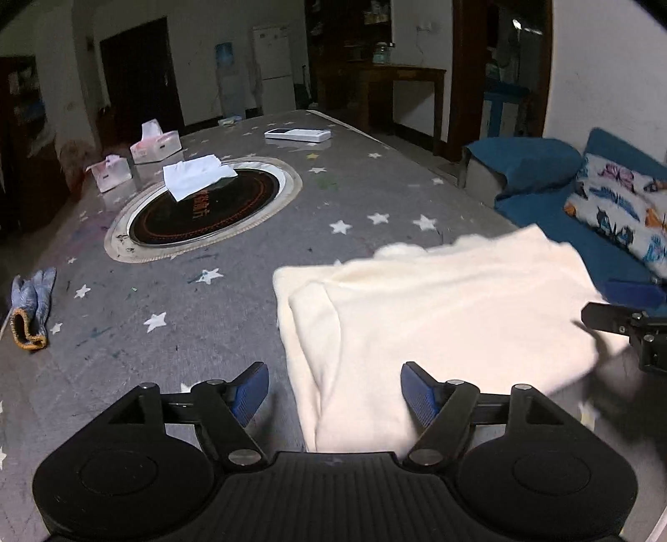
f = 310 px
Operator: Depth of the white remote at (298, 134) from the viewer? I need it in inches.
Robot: 23.1 in
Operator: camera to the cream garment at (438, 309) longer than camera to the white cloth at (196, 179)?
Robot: nope
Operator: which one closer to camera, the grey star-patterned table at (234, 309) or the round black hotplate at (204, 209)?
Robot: the grey star-patterned table
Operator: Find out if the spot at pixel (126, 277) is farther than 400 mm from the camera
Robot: nope
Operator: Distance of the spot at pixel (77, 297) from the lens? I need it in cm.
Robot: 27.4 cm
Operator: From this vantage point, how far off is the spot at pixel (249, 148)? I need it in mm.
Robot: 591 mm
